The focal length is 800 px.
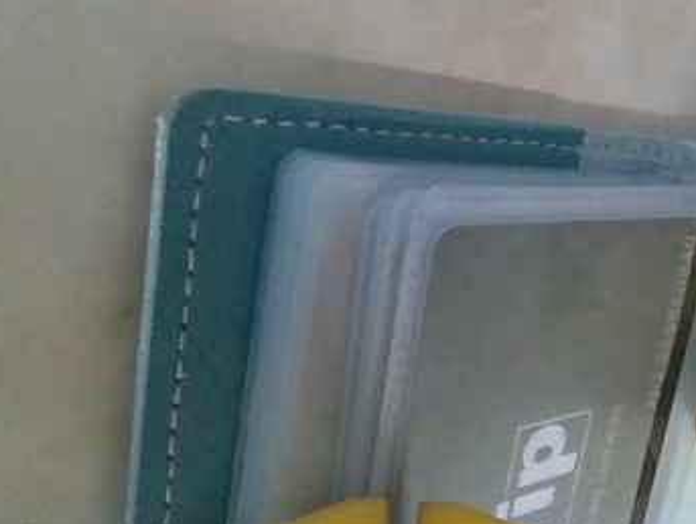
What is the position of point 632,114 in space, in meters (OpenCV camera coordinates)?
(0.043, -0.022, 0.118)

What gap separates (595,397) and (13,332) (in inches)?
2.99

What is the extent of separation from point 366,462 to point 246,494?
0.01 metres

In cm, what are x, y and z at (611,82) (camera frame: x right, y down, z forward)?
(3.8, -2.6, 11.4)

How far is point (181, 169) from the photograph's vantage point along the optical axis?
0.08 meters

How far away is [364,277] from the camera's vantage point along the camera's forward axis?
86mm

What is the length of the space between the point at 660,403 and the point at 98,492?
82 millimetres

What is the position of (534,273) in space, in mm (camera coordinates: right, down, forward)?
(23, 1, 98)

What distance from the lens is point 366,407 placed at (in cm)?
8.9

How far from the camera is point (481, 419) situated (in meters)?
0.10

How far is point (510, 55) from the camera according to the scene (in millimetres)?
102

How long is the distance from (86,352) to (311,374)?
0.077 ft

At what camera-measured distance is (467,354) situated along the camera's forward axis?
96 mm

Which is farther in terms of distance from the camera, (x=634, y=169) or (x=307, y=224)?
(x=634, y=169)

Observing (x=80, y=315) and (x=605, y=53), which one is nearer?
(x=80, y=315)

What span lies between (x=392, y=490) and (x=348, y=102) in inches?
1.76

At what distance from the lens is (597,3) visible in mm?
108

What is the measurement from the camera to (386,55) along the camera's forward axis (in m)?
0.09

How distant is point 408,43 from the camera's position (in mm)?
94

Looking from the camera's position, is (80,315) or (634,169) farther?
(634,169)

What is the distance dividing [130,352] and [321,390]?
2.1 centimetres
